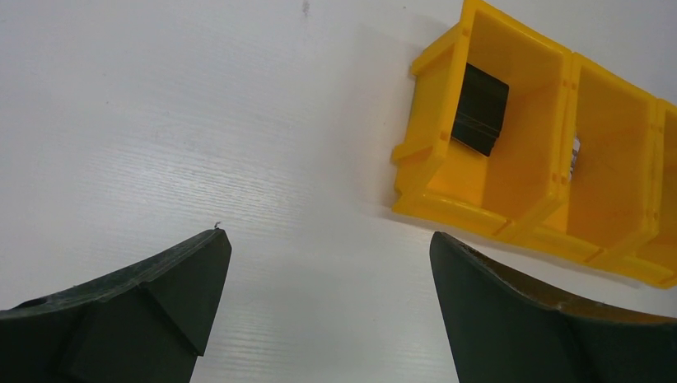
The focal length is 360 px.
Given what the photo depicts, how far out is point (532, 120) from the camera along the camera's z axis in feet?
1.084

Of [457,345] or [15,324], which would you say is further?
[457,345]

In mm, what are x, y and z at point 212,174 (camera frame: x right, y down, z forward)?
(-98, -13, 276)

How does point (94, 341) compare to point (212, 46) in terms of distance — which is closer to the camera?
point (94, 341)

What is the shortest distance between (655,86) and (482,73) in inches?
12.51

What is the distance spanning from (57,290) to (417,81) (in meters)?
0.334

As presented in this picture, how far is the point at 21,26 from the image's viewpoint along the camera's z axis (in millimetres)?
246

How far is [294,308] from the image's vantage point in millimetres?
285

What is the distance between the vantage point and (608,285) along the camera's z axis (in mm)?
411

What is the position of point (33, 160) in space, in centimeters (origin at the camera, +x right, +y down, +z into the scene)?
(-20.5, -2.1, 23.8)

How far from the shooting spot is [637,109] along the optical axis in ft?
1.169

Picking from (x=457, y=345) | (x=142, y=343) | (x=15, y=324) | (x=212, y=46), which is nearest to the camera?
(x=15, y=324)

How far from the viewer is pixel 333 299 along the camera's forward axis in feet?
0.974

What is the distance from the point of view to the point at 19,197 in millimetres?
233

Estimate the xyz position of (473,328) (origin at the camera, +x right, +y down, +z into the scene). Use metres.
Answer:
(0.038, 0.038, 0.099)

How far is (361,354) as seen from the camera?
300 millimetres

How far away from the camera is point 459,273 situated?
0.110 m

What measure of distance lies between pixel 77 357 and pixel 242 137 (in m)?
0.237

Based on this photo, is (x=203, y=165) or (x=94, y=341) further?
(x=203, y=165)

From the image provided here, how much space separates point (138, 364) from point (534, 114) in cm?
35.5

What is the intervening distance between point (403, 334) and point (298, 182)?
0.164 meters

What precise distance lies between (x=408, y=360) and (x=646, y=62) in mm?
509

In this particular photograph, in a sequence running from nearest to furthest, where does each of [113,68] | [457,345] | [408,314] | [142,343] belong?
[142,343], [457,345], [113,68], [408,314]
